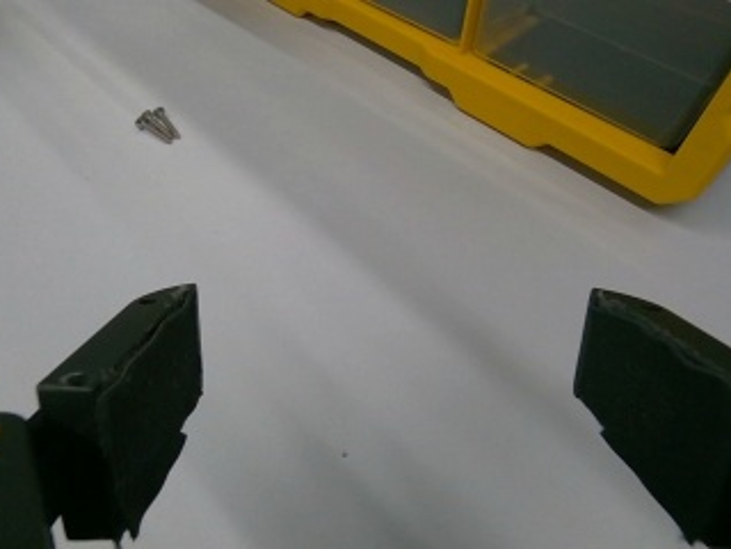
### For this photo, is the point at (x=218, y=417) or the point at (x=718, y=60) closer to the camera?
point at (x=218, y=417)

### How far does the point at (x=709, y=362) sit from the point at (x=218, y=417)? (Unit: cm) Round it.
15

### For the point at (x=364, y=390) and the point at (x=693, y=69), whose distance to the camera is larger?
point at (x=693, y=69)

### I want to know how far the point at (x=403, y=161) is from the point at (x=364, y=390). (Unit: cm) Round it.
12

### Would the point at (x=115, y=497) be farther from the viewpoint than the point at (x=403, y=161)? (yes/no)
No.

